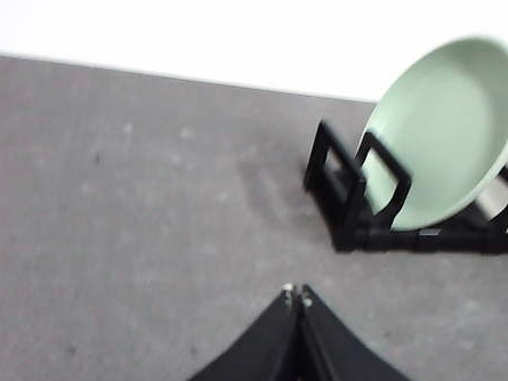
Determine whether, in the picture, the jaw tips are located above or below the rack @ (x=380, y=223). below
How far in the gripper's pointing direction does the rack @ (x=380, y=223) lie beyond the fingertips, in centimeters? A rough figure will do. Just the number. 33
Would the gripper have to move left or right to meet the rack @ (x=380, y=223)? right
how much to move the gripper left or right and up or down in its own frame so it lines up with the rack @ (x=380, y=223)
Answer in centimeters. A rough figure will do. right: 8; down: 12
